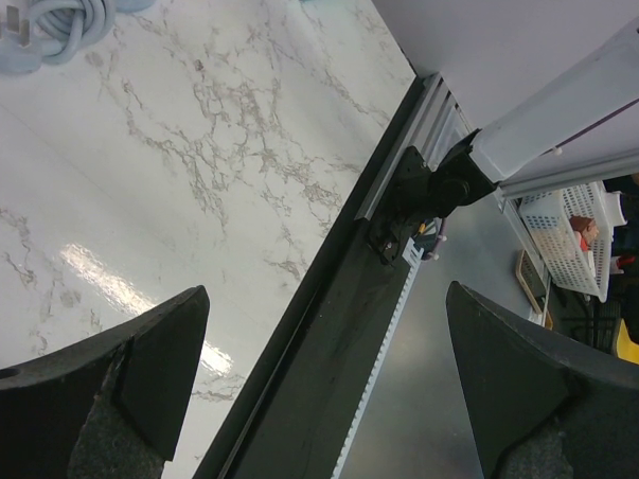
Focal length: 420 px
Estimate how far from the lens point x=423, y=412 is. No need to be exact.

0.57 m

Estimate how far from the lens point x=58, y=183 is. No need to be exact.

0.31 m

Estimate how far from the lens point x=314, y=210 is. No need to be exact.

0.49 m

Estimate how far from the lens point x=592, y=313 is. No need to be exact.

3.11 m

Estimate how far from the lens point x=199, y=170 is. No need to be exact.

0.39 m

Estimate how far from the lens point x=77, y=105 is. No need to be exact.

0.33 m

